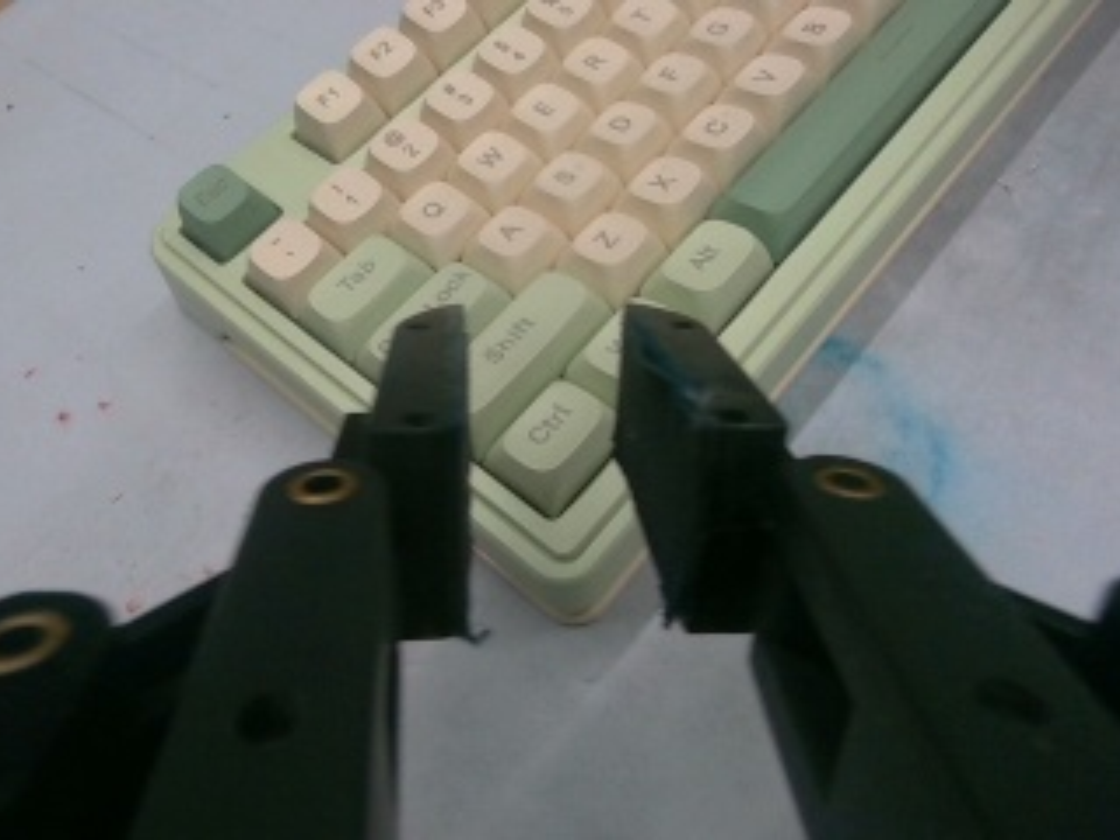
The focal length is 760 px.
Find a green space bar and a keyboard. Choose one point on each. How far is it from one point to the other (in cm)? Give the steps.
Green space bar: pixel (785, 190), depth ≈ 15.3 cm
Keyboard: pixel (551, 159), depth ≈ 17.5 cm
Difference across the image ≈ 4.8 cm
Depth difference = 17.5 − 15.3 = 2.2 cm
Distance = √(difference across the image² + depth difference²) = √(4.8² + 2.2²) = 5.3 cm
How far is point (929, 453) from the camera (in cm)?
14.9
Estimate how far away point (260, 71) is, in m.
0.269
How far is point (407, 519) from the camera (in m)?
0.083
